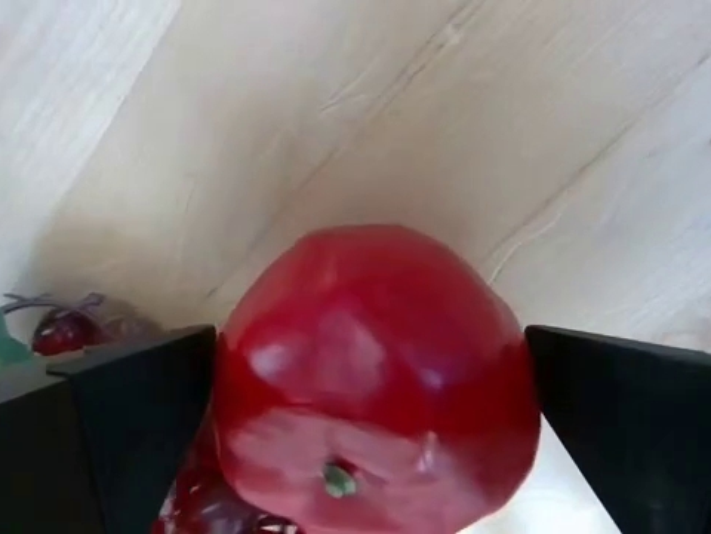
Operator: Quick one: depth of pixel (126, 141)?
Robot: I'd estimate 4.6 inches.
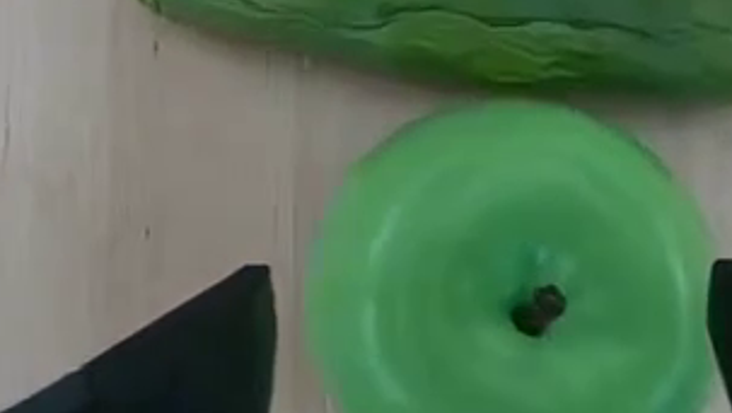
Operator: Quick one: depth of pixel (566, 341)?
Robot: I'd estimate 4.9 inches.
